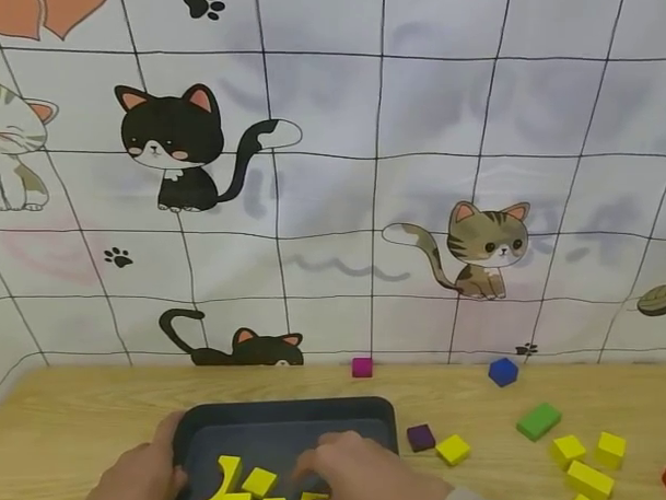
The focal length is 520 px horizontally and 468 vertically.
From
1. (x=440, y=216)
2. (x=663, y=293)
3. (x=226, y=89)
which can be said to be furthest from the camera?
(x=663, y=293)

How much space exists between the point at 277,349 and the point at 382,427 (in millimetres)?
199

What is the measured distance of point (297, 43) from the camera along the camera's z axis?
1.674ft

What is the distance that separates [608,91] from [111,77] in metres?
0.509

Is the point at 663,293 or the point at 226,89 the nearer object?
the point at 226,89

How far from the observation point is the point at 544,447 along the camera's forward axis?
642 mm

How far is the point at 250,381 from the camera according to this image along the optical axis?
0.784 meters

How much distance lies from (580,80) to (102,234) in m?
0.585

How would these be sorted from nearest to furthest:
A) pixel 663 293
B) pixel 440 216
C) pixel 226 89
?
1. pixel 226 89
2. pixel 440 216
3. pixel 663 293

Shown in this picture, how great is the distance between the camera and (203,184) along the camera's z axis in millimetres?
619

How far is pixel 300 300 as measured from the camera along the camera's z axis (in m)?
0.723

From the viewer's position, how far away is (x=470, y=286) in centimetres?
68.5

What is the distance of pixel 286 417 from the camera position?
0.710m

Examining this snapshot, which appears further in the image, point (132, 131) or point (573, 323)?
point (573, 323)

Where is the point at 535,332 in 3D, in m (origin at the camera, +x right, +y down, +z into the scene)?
(0.296, 0.134, 0.733)

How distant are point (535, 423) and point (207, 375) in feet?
1.549

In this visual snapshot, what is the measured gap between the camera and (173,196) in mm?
630

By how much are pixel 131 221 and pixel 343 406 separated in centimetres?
38.4

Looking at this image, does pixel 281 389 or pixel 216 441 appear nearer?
pixel 216 441

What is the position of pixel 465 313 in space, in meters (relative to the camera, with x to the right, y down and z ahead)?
(0.187, 0.099, 0.719)

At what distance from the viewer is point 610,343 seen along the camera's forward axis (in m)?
0.749

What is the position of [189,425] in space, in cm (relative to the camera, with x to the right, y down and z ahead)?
(-18.3, 25.1, 71.0)

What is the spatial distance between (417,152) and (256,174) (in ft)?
0.611
